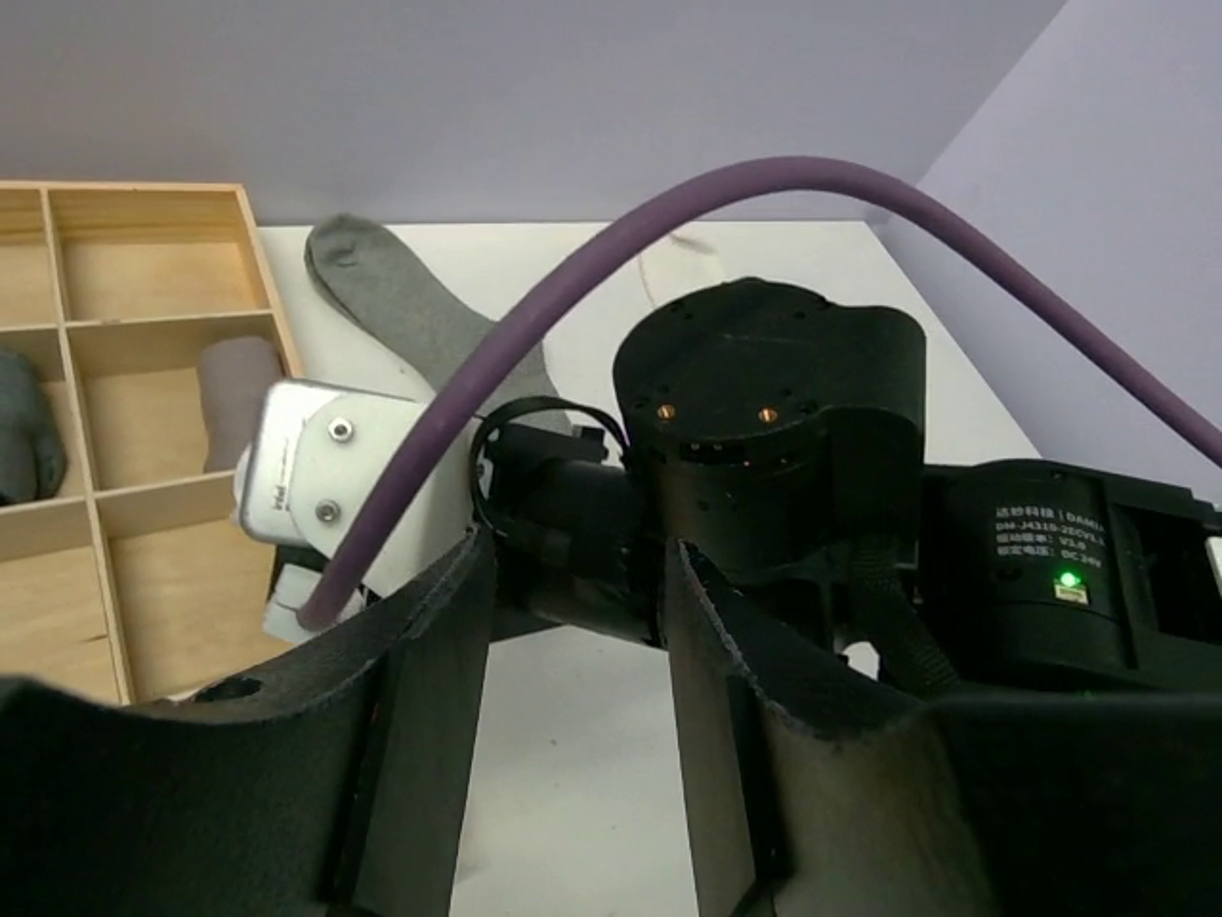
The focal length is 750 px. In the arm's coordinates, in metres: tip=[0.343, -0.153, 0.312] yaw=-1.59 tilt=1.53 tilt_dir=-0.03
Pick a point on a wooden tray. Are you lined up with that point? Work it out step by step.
Wooden tray: at (134, 587)
Spot straight below the gripper: (382, 832)
Offset right in the image ≈ -0.149 m
Offset up in the image ≈ 0.102 m
Image right, in the arm's axes = (cos(yaw), sin(yaw)) = (cos(-1.59), sin(-1.59)) = (-0.019, -1.000)
Image up, in the arm's axes = (-sin(yaw), cos(yaw)) = (1.000, -0.019)
Move = offset right · image right + offset up · image up = -0.149 · (-0.019, -1.000) + 0.102 · (1.000, -0.019) = (0.105, 0.147) m
New position = tip + move = (0.343, -0.153) + (0.105, 0.147) = (0.448, -0.006) m
Distance to move = √(0.105² + 0.147²) = 0.181 m
Lined up (within 0.02 m)? 0.181 ≥ 0.02, so no
